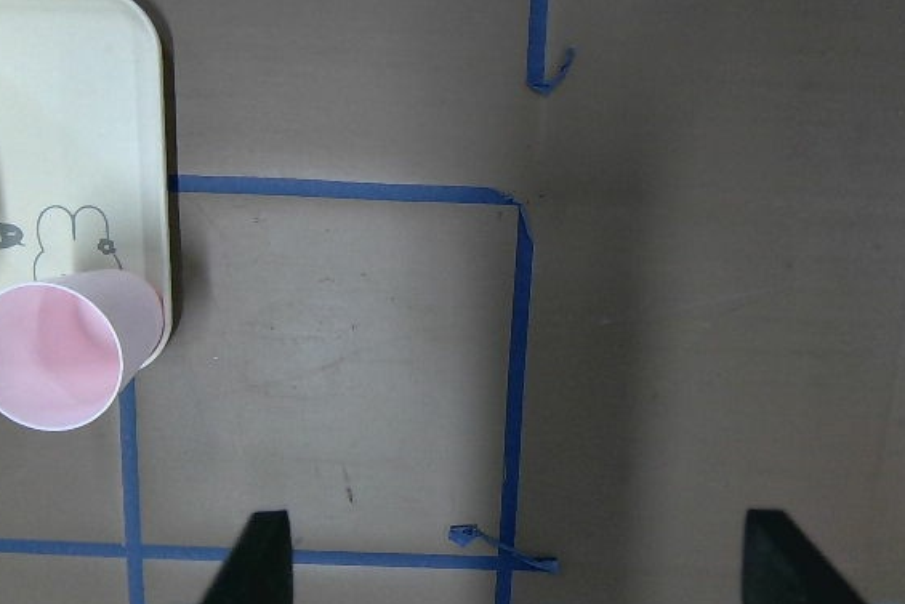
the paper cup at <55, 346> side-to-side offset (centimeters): 25.0 left
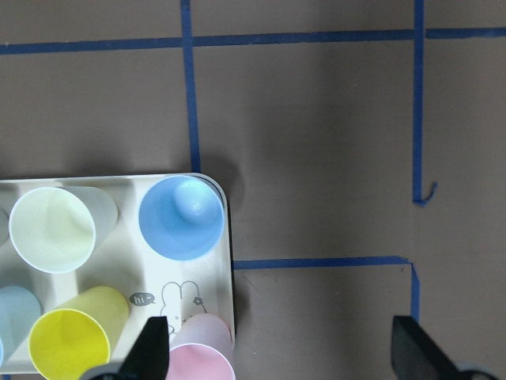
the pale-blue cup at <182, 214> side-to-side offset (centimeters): 9.4 left
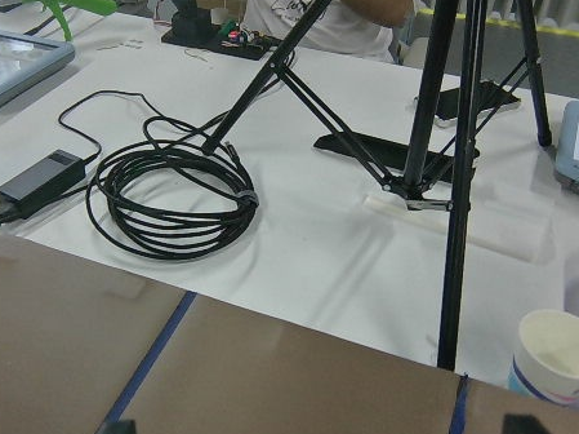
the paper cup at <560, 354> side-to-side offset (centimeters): 22.2 right
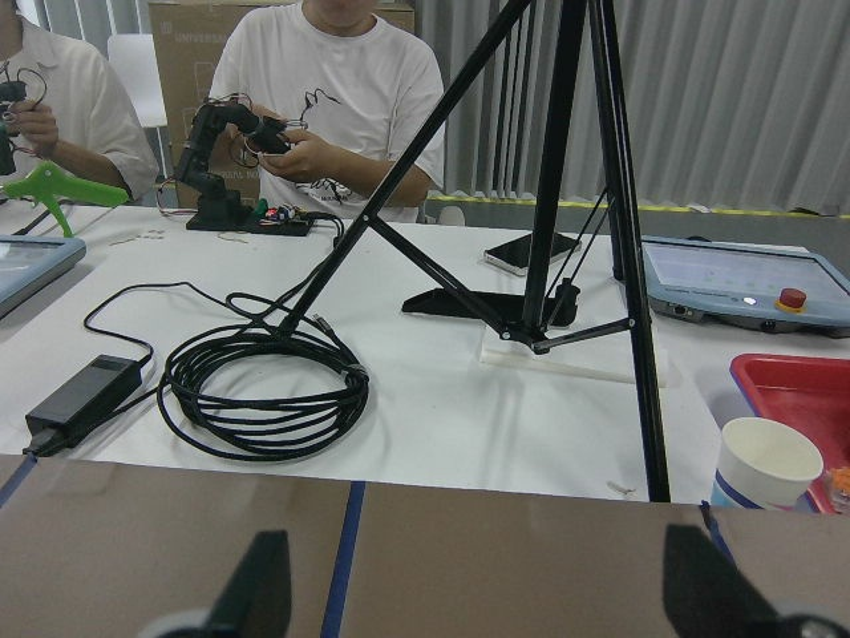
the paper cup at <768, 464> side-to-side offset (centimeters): 24.3 right
